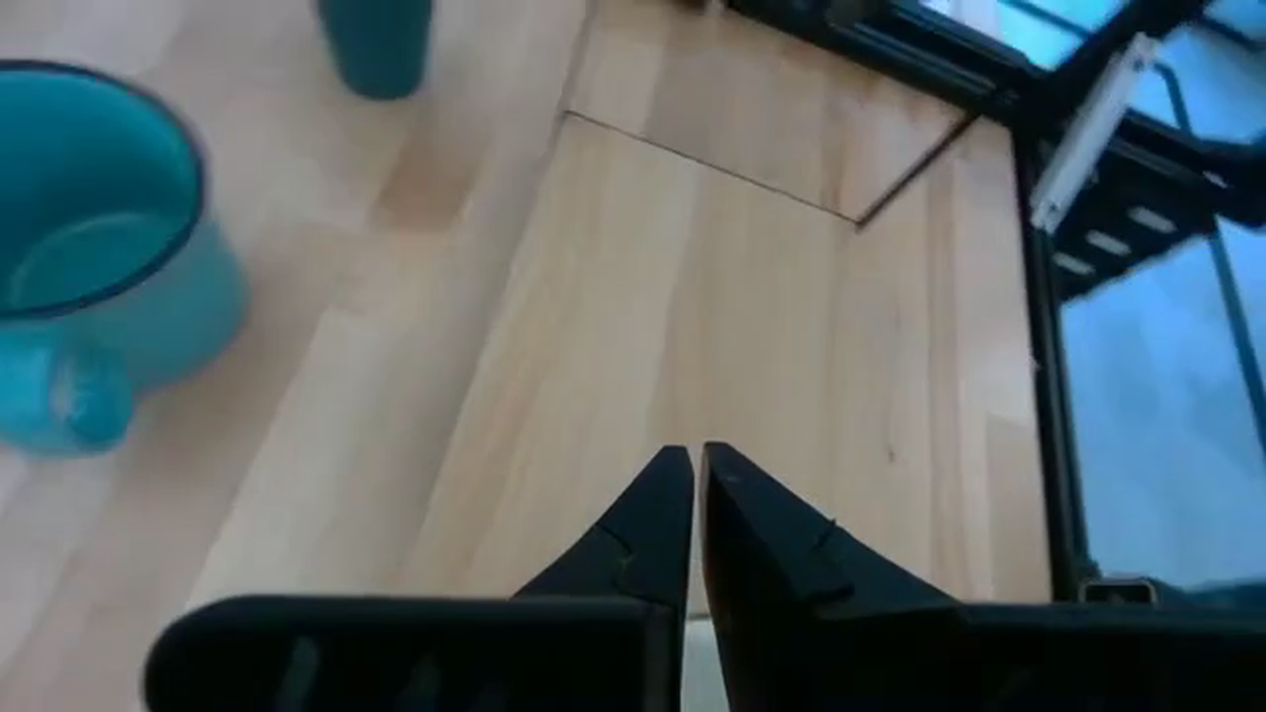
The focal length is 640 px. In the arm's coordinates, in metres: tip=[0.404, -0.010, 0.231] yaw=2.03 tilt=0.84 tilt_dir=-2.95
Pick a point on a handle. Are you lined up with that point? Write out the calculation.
Handle: at (64, 382)
Spot straight below the gripper: (522, 605)
Offset right in the picture ~ -0.185 m
Offset up in the picture ~ 0.064 m
Picture right, in the arm's axes = (cos(yaw), sin(yaw)) = (cos(2.03), sin(2.03)) = (-0.443, 0.896)
Picture up, in the arm's axes = (-sin(yaw), cos(yaw)) = (-0.896, -0.443)
Move = offset right * picture right + offset up * picture up = -0.185 * (-0.443, 0.896) + 0.064 * (-0.896, -0.443) = (0.025, -0.194) m
Goal = tip + move = (0.404, -0.010) + (0.025, -0.194) = (0.429, -0.204) m
Length of the move = sqrt(0.025**2 + (-0.194)**2) = 0.196 m
Lined up (within 0.02 m)? 0.196 >= 0.02, so no
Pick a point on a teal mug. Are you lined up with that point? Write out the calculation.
Teal mug: at (103, 327)
Spot straight below the gripper: (522, 605)
Offset right in the picture ~ -0.174 m
Offset up in the picture ~ 0.084 m
Picture right, in the arm's axes = (cos(yaw), sin(yaw)) = (cos(2.03), sin(2.03)) = (-0.443, 0.896)
Picture up, in the arm's axes = (-sin(yaw), cos(yaw)) = (-0.896, -0.443)
Move = offset right * picture right + offset up * picture up = -0.174 * (-0.443, 0.896) + 0.084 * (-0.896, -0.443) = (0.002, -0.193) m
Goal = tip + move = (0.404, -0.010) + (0.002, -0.193) = (0.406, -0.203) m
Length of the move = sqrt(0.002**2 + (-0.193)**2) = 0.193 m
Lined up (within 0.02 m)? 0.193 >= 0.02, so no
